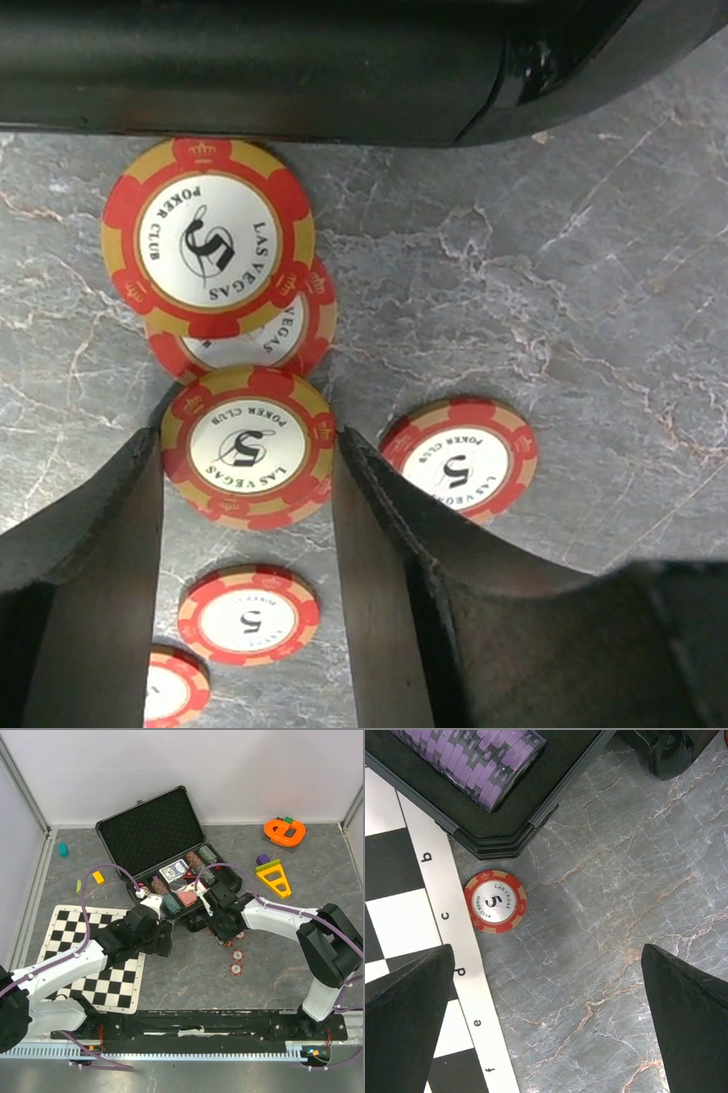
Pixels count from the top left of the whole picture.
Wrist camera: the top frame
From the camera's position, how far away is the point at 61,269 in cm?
12.3

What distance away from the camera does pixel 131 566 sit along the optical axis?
0.095 meters

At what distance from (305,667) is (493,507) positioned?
81 millimetres

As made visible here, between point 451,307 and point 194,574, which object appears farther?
point 194,574

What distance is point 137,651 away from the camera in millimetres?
97

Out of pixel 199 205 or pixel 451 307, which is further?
pixel 451 307

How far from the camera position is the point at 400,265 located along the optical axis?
0.450 ft

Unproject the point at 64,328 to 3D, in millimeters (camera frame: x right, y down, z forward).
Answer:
(-62, -7, 129)

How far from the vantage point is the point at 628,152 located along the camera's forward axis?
5.30 inches

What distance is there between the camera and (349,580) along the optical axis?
0.375ft

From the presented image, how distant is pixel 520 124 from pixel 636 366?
0.076 metres

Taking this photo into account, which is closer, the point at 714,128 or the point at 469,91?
the point at 469,91

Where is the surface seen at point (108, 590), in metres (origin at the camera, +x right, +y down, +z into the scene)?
(-0.032, 0.029, 0.079)

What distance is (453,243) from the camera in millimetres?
137

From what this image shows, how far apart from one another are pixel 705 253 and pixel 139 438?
0.124 metres

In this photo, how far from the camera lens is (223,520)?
15.2cm

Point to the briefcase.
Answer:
[177, 69]
